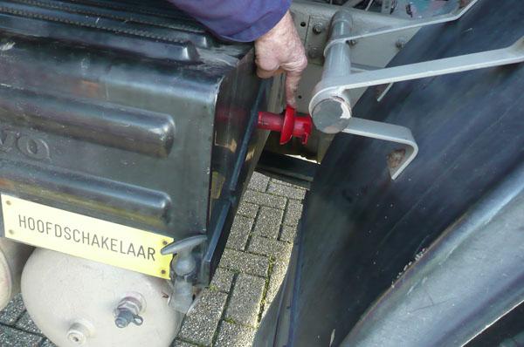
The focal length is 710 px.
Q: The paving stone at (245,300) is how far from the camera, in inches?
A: 91.6
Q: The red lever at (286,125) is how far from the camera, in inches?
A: 57.0
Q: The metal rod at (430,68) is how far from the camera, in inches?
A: 45.3
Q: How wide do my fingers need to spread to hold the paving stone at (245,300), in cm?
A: 9.5
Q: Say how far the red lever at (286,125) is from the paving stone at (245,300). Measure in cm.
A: 102.5
